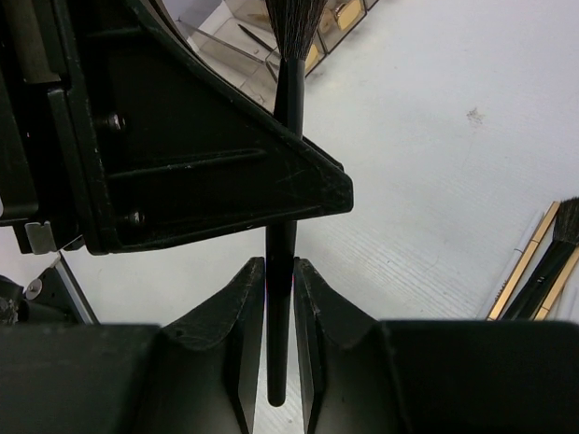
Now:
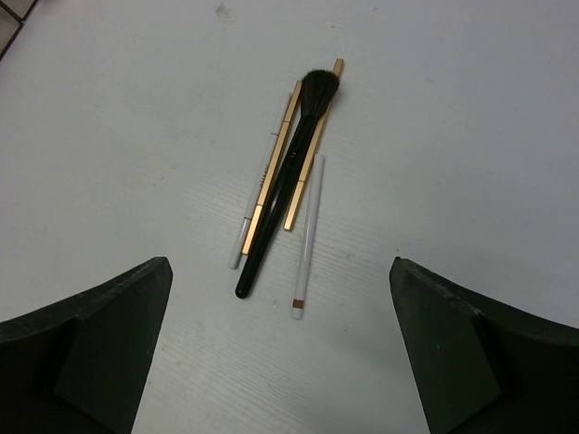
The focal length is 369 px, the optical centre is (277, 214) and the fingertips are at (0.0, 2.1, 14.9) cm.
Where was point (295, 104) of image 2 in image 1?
[548, 225]
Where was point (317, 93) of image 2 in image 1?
out of view
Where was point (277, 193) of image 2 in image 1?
[516, 314]
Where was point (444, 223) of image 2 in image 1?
out of view
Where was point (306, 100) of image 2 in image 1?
[566, 226]
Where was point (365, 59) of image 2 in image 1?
out of view
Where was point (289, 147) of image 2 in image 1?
[536, 269]
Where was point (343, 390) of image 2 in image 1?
out of view
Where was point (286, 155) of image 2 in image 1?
[530, 277]
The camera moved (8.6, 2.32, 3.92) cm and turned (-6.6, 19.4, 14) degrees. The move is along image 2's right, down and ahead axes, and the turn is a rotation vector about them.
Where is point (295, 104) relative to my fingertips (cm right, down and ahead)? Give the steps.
Same point in image 1: (548, 225)
Lens distortion: small
Without the rotation = (548, 225) rotated by (6.6, -19.4, -14) degrees = (383, 142)
Parallax in x = 383 - 295 = 88 px
Pixels from centre = 383 - 277 = 106 px
Depth = (focal length · move right - pixels from centre · move ahead) / parallax = (369 · 8.6 - 106 · 3.92) / 88 = (3173.4 - 415.52) / 88 = 2757.88 / 88 = 31.3 cm
Right of the camera = (x - centre x) · depth / focal length = (295 - 277) · 31.3 / 369 = 1.5 cm
Down from the camera = (y - centre y) · depth / focal length = (104 - 214) · 31.3 / 369 = -9.3 cm
Offset = (right, down, depth) - fingertips = (1.5, -9.3, 31.3) - (0.0, 2.1, 14.9) = (1.5, -11.4, 16.4) cm
Between the fingers? no
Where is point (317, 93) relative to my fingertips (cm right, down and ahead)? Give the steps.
Same point in image 1: out of view, so can't triangulate
Depth ≈ 28.9 cm
Right of the camera = (x - centre x) · depth / focal length = (317 - 277) · 28.9 / 369 = 3.1 cm
Down from the camera = (y - centre y) · depth / focal length = (93 - 214) · 28.9 / 369 = -9.5 cm
Offset = (right, down, depth) - fingertips = (3.1, -9.5, 28.9) - (0.0, 2.1, 14.9) = (3.1, -11.6, 14.0) cm
Between the fingers? no
